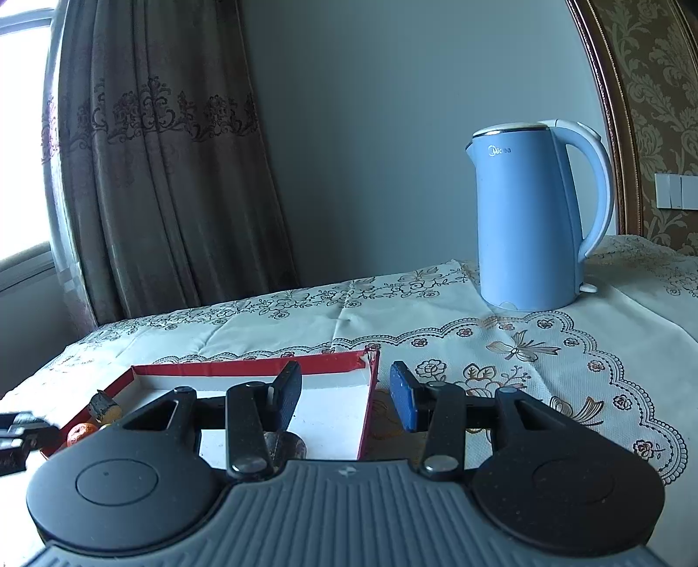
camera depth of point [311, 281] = 139.0 cm
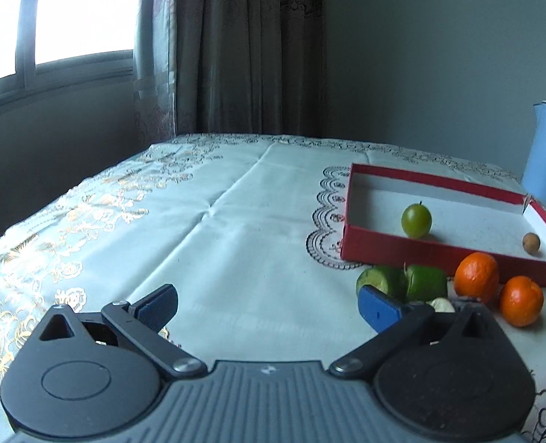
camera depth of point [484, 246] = 24.5 cm
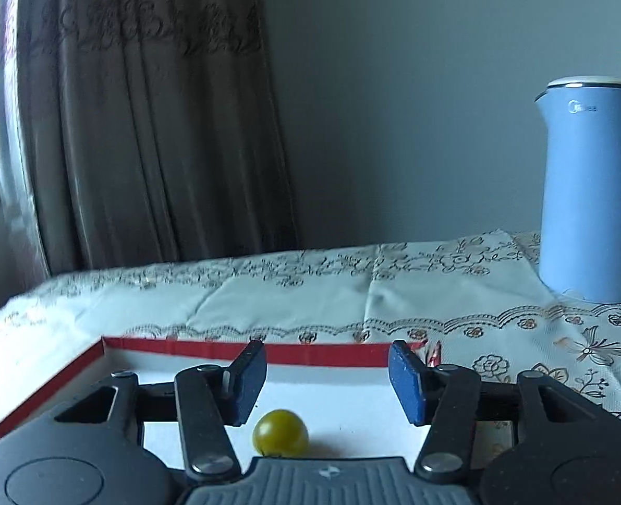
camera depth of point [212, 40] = 108.4 cm
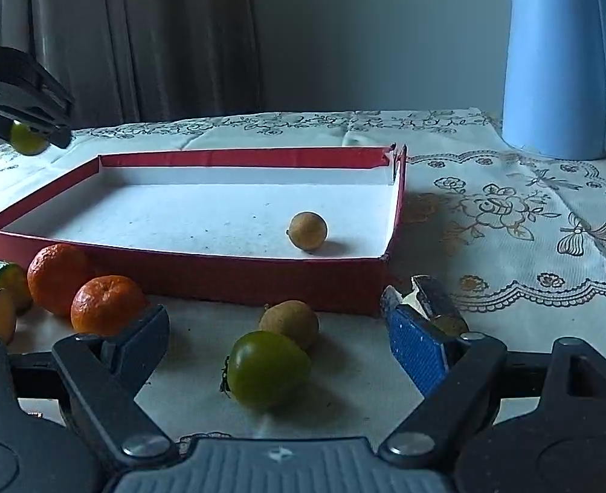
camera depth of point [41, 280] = 23.5 cm
